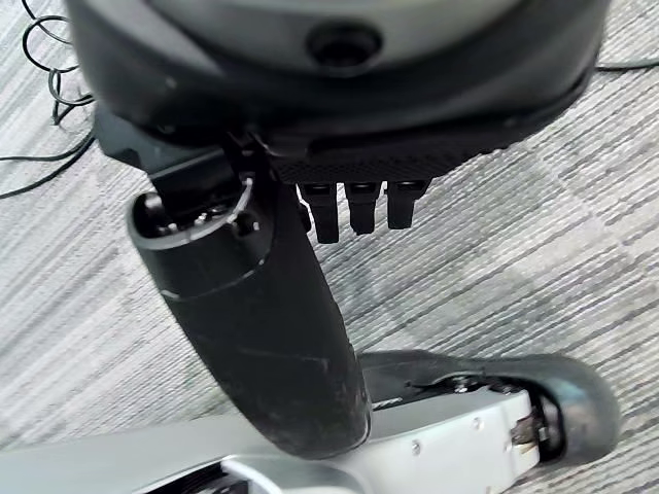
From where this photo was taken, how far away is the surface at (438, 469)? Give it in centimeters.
11.9 centimeters.
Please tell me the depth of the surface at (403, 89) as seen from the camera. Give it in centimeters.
4.6 centimeters.
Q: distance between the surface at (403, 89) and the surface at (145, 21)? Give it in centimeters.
3.6 centimeters.
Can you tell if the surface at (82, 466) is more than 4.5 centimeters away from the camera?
Yes.
